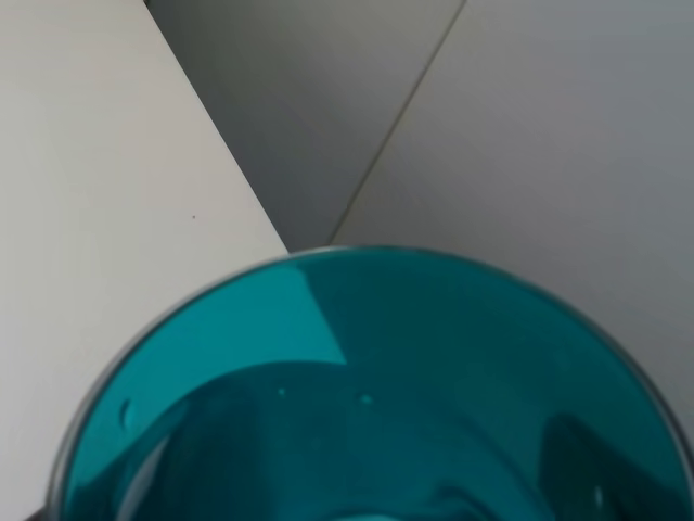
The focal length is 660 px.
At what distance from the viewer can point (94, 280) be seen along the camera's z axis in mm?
297

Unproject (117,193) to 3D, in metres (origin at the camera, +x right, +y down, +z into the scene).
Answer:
(-0.117, -0.034, 0.337)

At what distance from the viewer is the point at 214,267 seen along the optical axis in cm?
33.2

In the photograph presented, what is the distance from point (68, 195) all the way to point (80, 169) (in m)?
0.020

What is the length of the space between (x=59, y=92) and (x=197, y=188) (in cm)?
9.3

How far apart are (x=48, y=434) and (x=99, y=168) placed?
0.147 metres

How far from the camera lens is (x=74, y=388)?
0.263 metres

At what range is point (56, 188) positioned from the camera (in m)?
0.322

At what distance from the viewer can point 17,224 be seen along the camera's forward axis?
29.9cm

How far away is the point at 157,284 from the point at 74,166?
0.264ft

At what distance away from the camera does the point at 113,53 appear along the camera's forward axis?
413 mm

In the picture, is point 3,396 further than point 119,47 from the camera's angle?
No

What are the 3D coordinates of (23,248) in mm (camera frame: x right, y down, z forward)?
(-143, -6, 292)

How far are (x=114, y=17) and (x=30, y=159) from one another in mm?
157

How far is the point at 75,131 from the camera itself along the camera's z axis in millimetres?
353

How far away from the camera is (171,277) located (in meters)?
0.317

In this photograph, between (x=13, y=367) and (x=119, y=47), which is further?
(x=119, y=47)

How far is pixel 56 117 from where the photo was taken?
0.354 m

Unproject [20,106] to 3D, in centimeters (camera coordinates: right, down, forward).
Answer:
(-17.1, -8.1, 34.7)
